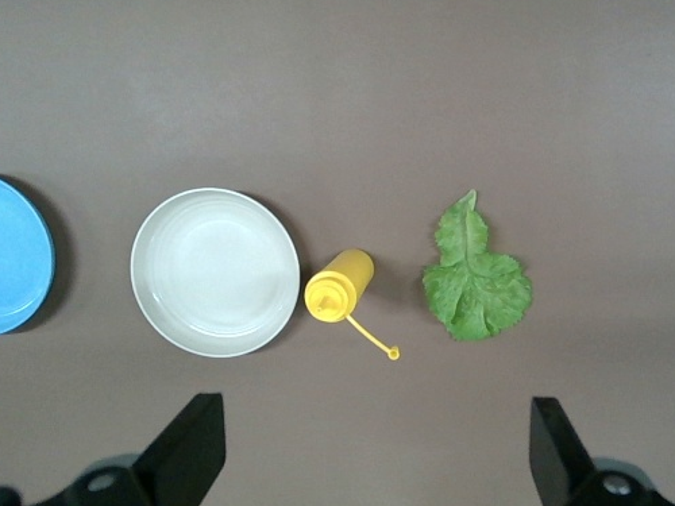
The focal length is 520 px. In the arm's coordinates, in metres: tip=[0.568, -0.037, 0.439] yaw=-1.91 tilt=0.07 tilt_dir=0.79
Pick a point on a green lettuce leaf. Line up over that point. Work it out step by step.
Green lettuce leaf: pixel (477, 290)
Spot straight below the gripper: (426, 237)
Gap right in the image: about 0.057 m
Gap up in the image: about -0.058 m
Image right, in the arm's axes = (cos(yaw), sin(yaw)) = (cos(-1.91), sin(-1.91)) = (-0.333, -0.943)
Image up, in the arm's axes = (-sin(yaw), cos(yaw)) = (0.943, -0.333)
Move = gap right * image right + gap up * image up = 0.057 * (-0.333, -0.943) + (-0.058) * (0.943, -0.333) = (-0.074, -0.034) m
New position = tip + move = (0.568, -0.037) + (-0.074, -0.034) = (0.494, -0.071) m
Length of the move = sqrt((-0.074)^2 + (-0.034)^2) = 0.081 m
Lined up before moving (within 0.02 m)? 0.081 >= 0.02, so no
